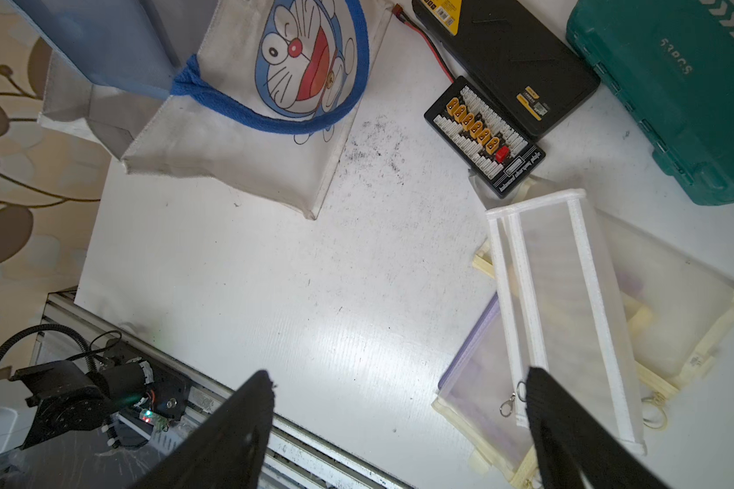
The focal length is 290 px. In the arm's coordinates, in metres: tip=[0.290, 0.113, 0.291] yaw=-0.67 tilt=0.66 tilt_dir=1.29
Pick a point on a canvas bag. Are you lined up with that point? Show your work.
Canvas bag: at (238, 145)
Going straight down, the gripper lands at: (459, 299)
Gap right in the image: about -0.203 m
Gap up in the image: about 0.148 m
Image right, in the arm's axes = (cos(yaw), sin(yaw)) = (cos(-0.67), sin(-0.67)) = (0.784, -0.621)
Image up, in the arm's axes = (-sin(yaw), cos(yaw)) = (0.621, 0.784)
Move = gap right * image right + gap up * image up = -0.203 * (0.784, -0.621) + 0.148 * (0.621, 0.784) = (-0.067, 0.242) m
Goal = tip + move = (0.290, 0.113) + (-0.067, 0.242) = (0.223, 0.355) m
Length of the move = sqrt((-0.067)^2 + 0.242^2) = 0.251 m
Lined up (within 0.02 m)? 0.251 >= 0.02, so no
